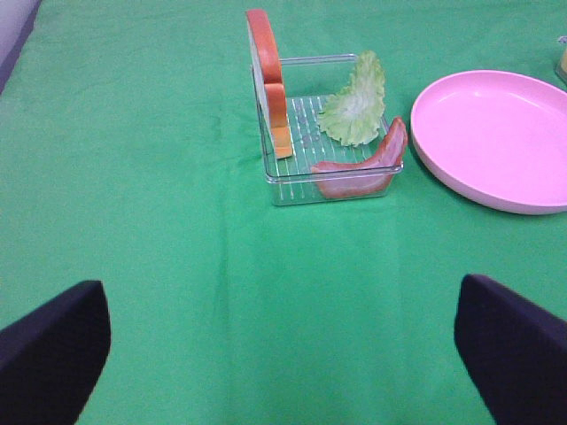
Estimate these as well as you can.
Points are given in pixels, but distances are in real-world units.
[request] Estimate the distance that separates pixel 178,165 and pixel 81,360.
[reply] Looks like 39.0 cm.
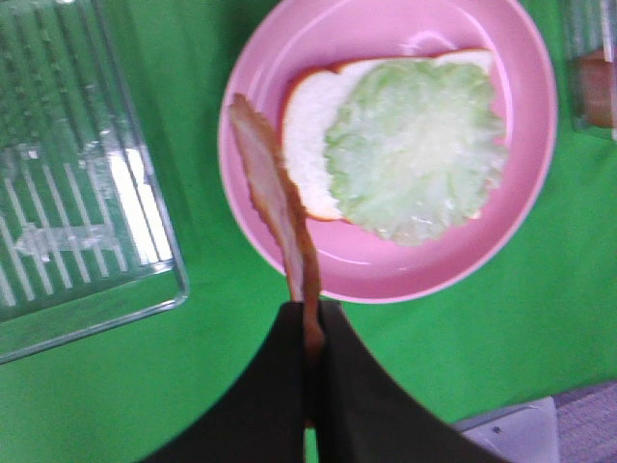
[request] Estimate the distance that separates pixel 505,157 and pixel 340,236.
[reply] Looks like 11.9 cm.
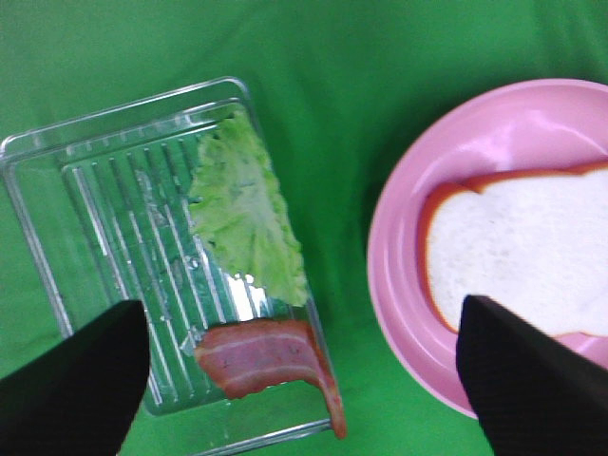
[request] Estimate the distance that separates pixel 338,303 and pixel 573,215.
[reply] Looks like 15.1 cm.
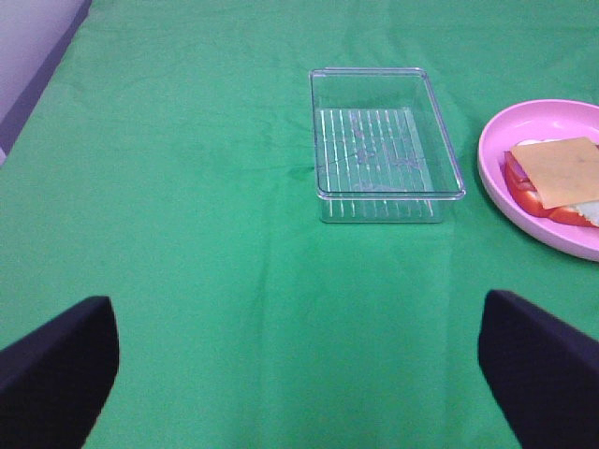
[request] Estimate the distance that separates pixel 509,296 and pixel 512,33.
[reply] Looks like 67.1 cm.
